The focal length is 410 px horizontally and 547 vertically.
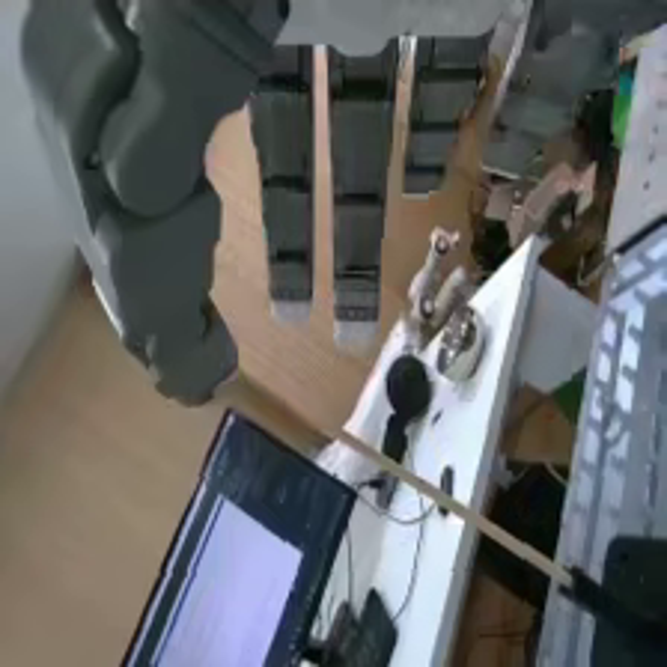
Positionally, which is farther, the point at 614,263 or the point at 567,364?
the point at 567,364

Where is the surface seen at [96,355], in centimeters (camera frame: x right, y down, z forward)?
(-150.8, 11.3, 253.6)

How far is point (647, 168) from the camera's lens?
1.139 ft

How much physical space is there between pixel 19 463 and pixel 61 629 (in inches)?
29.61

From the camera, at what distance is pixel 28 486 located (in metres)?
2.343

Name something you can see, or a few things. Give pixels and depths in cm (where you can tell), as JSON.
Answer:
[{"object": "dark holder", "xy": [600, 600], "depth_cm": 19.6}, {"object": "chopstick", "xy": [409, 480]}]

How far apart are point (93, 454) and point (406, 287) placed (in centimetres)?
216.6

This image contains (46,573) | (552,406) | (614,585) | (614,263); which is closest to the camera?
(614,585)

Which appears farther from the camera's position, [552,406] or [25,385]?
[25,385]

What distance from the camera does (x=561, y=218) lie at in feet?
6.209

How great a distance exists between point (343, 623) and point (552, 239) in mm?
1642

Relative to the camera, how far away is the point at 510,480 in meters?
0.990

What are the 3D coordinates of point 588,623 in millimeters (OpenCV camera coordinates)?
(144, 127, 233)

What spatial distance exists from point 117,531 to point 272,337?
1.235m

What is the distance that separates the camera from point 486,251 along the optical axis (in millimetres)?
3011

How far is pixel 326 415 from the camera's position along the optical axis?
8.286ft

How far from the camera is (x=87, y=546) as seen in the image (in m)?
2.317

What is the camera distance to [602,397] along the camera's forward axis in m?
0.298
